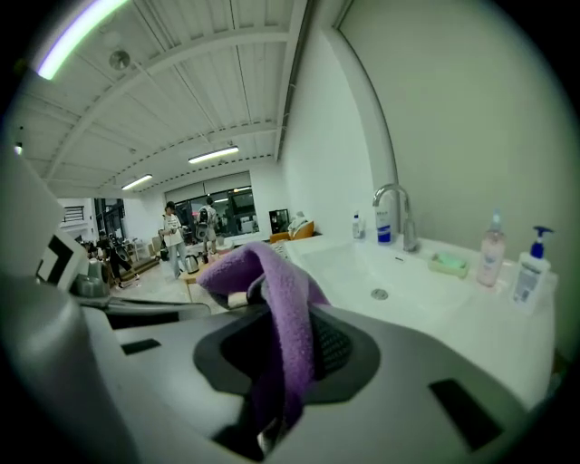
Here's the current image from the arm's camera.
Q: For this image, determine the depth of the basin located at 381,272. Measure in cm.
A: 51.8cm
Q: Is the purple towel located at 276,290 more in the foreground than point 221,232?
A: Yes
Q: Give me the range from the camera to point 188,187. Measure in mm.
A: 3649mm
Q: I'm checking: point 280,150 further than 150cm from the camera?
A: Yes
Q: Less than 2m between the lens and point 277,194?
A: No
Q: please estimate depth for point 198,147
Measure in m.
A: 2.249m
